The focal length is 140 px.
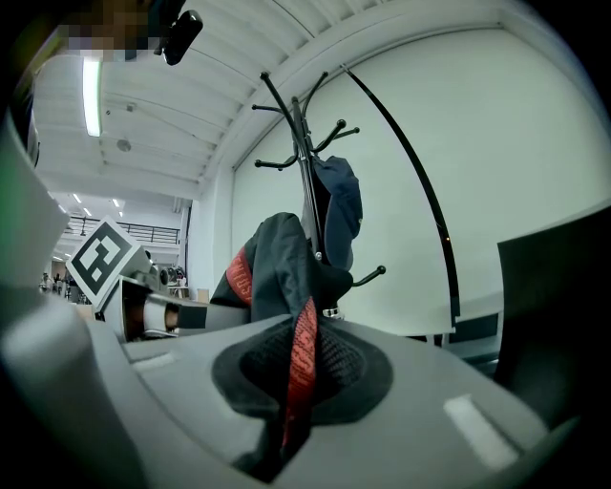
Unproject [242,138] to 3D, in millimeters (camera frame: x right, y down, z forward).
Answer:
(-735, -1215, 1364)

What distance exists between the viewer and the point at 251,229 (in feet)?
4.023

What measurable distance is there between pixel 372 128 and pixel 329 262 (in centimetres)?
79.3

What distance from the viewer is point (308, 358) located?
0.075m

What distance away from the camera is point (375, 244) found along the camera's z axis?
568 millimetres

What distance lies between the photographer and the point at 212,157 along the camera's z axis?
5.583 ft

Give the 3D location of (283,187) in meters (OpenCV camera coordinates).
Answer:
(-0.172, -0.405, 0.999)

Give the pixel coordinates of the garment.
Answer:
[278,263]

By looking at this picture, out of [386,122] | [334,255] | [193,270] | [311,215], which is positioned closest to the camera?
[334,255]

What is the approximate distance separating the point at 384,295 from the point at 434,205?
401mm

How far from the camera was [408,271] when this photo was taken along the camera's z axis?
47.6 cm

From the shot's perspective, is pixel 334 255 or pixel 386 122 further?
pixel 386 122

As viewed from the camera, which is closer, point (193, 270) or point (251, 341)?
point (251, 341)

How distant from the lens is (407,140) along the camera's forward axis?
1.610 feet

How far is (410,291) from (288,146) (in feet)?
4.031

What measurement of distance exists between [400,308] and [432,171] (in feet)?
1.829

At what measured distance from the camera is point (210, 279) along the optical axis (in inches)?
54.99

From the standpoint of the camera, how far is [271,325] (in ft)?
0.282
